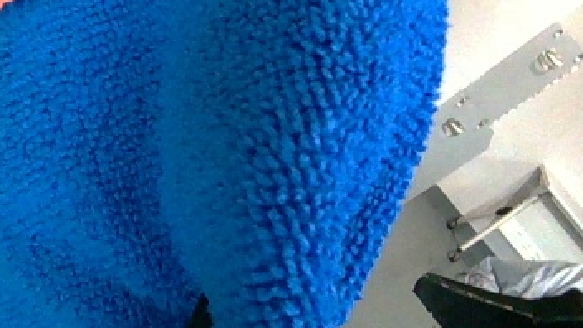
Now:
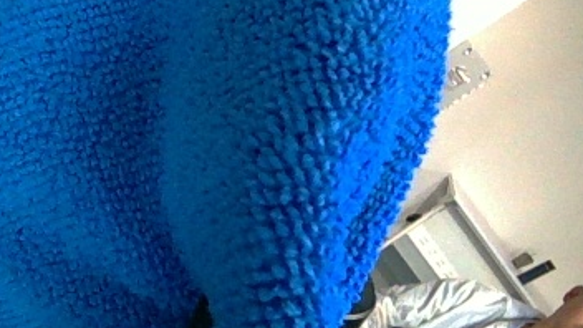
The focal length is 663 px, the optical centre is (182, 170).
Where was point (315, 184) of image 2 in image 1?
moved
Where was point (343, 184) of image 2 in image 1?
moved
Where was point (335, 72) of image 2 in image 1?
moved
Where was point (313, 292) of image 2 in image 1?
on the gripper
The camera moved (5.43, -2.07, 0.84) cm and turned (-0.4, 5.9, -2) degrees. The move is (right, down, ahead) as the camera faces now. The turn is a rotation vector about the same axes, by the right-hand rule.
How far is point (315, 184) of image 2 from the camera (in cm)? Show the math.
In image 1: it moved, so can't triangulate
Depth ≈ 7.3 cm
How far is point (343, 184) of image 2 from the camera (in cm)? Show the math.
In image 1: it moved, so can't triangulate
Depth ≈ 7.5 cm
